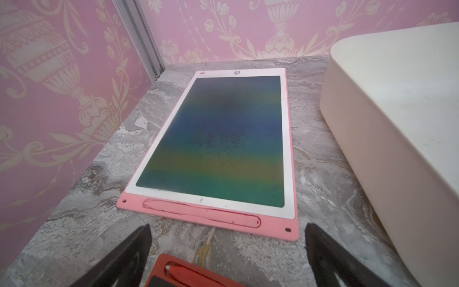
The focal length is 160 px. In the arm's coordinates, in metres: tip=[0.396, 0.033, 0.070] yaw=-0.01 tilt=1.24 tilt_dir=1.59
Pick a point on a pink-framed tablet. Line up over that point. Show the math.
Pink-framed tablet: pixel (214, 175)
Going straight down, the gripper lands at: (235, 255)
Error right in the picture ≈ -0.021 m
Error up in the picture ≈ 0.072 m
Picture right, in the arm's axes = (cos(yaw), sin(yaw)) = (cos(-0.01), sin(-0.01)) = (1.000, -0.010)
Picture up, in the arm's axes = (-sin(yaw), cos(yaw)) = (0.010, 1.000)
Move = error right × picture right + error up × picture up = -0.021 × (1.000, -0.010) + 0.072 × (0.010, 1.000) = (-0.020, 0.072) m
Goal = tip + move = (0.396, 0.033) + (-0.020, 0.072) = (0.376, 0.105) m
Length of the move = √((-0.020)² + 0.072²) = 0.075 m
Lined up before moving (within 0.02 m)? 0.075 ≥ 0.02, so no
